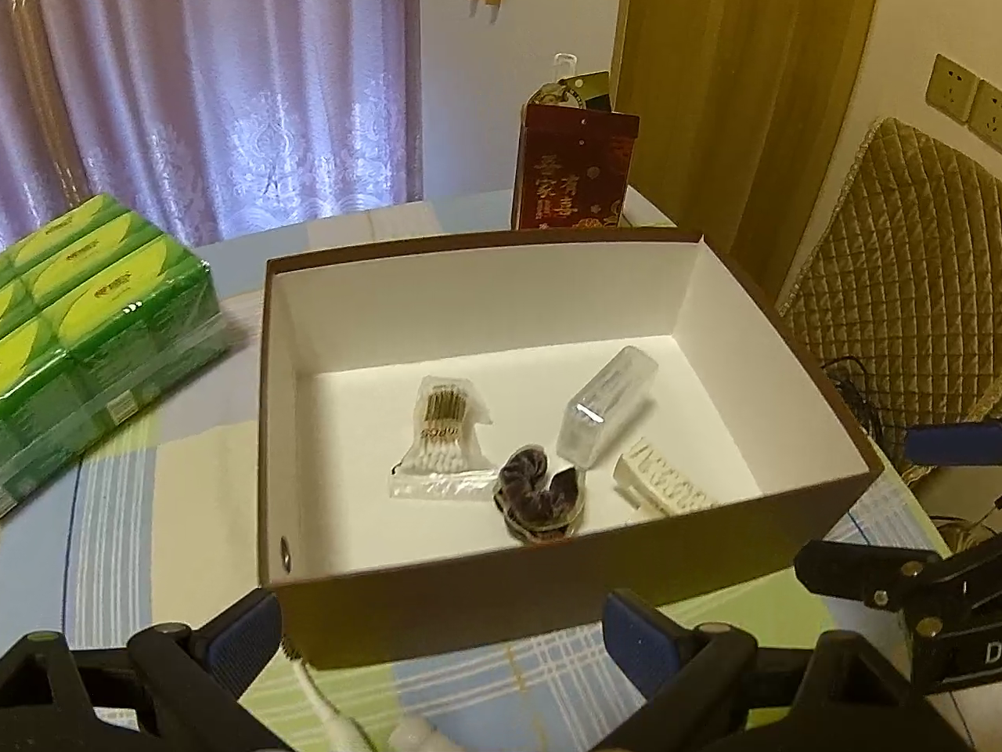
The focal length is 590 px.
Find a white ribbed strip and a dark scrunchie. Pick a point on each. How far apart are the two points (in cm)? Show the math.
White ribbed strip: pixel (663, 485), depth ≈ 34.8 cm
Dark scrunchie: pixel (539, 497), depth ≈ 35.5 cm
Offset across the image ≈ 7.9 cm
Depth offset = 35.5 - 34.8 = 0.7 cm
Distance = √(offset across the image² + depth offset²) = √(7.9² + 0.7²) = 7.9 cm
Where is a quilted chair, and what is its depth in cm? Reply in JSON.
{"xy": [923, 287], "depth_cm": 61.8}
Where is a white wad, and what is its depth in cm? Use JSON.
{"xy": [422, 735], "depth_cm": 27.7}
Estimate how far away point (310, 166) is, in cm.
135.0
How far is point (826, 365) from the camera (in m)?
0.83
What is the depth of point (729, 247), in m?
0.86
